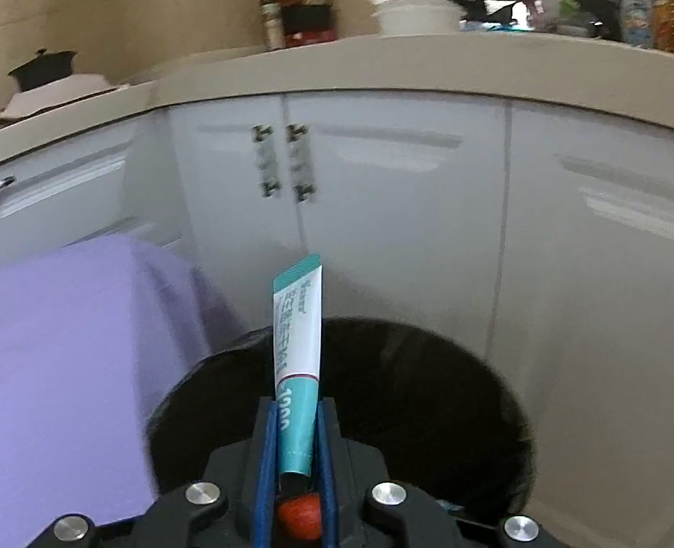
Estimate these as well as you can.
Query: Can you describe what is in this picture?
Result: A gripper holds a teal and white tube over a black bin, with a purple cloth to the left and white cabinets under a beige counter behind.
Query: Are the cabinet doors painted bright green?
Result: No, they are white.
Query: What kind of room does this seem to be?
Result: A kitchen
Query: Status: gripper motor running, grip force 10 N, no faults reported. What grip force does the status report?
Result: The reported grip force is 10 N.
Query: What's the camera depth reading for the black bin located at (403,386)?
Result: 36.7 cm
